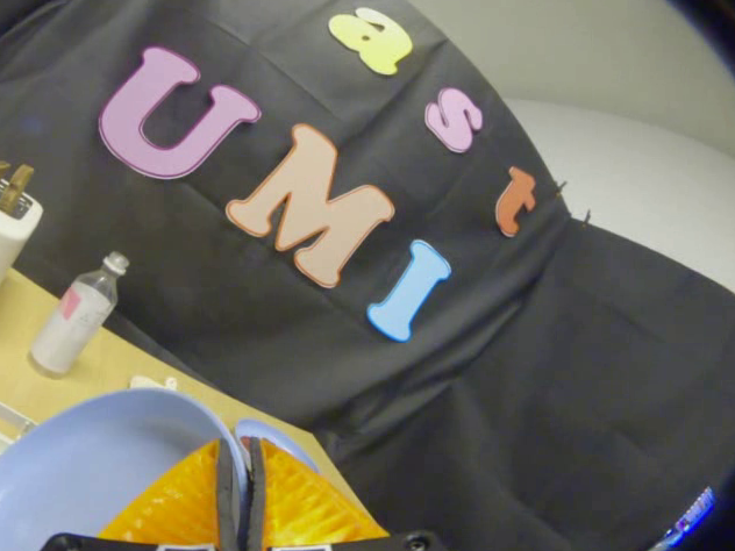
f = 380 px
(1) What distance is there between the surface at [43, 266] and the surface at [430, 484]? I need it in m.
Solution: I get 1.248 m.
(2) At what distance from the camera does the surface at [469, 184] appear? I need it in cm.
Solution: Maybe 116.9 cm.
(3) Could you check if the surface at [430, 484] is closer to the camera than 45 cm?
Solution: No.
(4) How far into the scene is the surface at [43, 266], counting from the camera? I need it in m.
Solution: The camera is 0.589 m from the surface at [43, 266].
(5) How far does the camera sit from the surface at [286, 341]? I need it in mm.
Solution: 904 mm or so.
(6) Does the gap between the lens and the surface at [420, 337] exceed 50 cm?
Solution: Yes.
